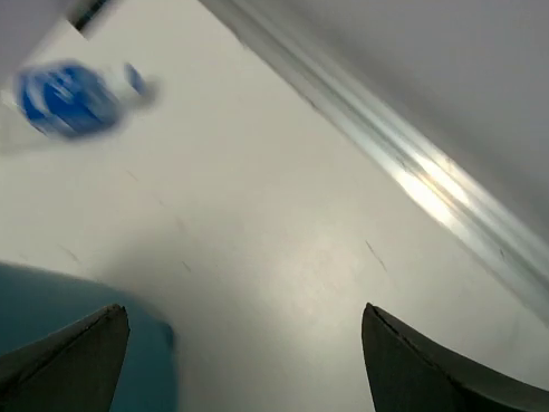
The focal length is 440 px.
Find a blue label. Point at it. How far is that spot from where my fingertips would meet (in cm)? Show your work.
Where the fingertips would meet: at (243, 316), depth ≈ 14.9 cm
Blue label: at (65, 99), depth ≈ 41.6 cm
Ahead = object depth - fingertip depth = 41.6 - 14.9 = 26.7 cm
Right of the fingertips ≈ -18.3 cm
Down from the fingertips ≈ -17.8 cm
Straight-line distance = √(ahead² + right² + down²) = √(26.7² + (-18.3)² + (-17.8)²) = 36.9 cm
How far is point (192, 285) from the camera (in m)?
0.415
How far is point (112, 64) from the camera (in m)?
0.476
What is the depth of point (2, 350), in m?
0.215
